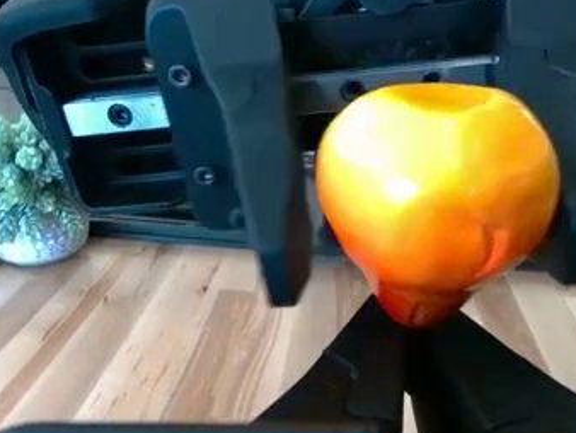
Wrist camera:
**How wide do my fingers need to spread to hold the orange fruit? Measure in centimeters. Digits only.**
3.3

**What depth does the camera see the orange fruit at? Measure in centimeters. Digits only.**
7.1

